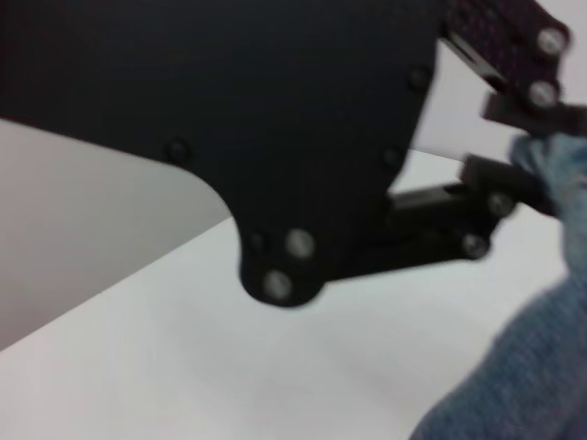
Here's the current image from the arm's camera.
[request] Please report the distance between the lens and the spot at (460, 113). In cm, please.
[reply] Its depth is about 60.7 centimeters.
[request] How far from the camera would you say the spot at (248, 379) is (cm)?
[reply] Approximately 45.9 centimeters.
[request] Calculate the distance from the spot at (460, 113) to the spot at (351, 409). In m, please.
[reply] That's roughly 0.333 meters.
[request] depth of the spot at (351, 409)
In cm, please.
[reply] Looks like 39.5 centimeters.
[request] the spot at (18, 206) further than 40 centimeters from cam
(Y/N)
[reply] Y
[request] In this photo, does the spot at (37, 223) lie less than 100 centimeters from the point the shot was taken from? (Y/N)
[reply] Y
